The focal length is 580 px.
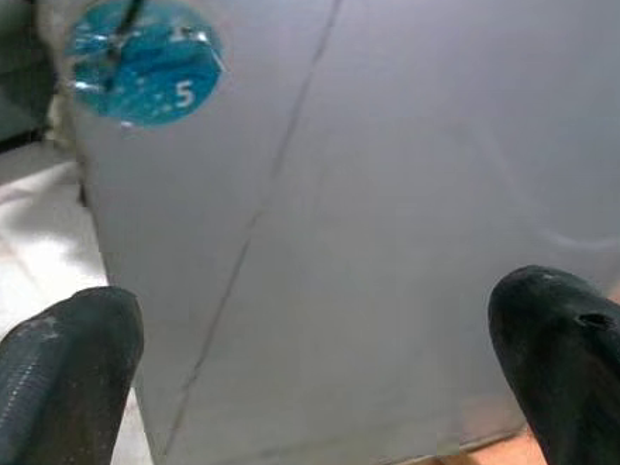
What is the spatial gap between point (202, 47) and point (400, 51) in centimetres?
10.7

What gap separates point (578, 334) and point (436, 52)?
0.28 m

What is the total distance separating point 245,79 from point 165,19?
0.05 meters

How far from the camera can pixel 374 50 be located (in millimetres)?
308

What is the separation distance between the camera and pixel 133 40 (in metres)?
0.27

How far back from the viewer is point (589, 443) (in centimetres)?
7.3

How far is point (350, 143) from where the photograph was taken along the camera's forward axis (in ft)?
1.11

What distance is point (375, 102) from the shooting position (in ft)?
1.07

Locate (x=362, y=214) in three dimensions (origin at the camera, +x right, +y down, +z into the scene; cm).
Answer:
(3.4, -1.1, 37.8)

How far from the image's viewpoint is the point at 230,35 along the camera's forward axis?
282mm

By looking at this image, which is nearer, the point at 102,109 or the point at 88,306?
the point at 88,306

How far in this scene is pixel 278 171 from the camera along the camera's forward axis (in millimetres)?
331

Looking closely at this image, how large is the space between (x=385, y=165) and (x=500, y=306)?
0.882 ft

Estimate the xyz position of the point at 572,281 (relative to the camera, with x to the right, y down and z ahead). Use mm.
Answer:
(40, 8, 89)

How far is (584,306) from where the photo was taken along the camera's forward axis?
79mm

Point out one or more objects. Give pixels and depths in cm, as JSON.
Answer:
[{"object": "small round blue sticker", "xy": [140, 55], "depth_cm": 27.4}]

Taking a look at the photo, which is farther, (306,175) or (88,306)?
(306,175)

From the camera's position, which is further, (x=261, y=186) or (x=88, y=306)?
(x=261, y=186)
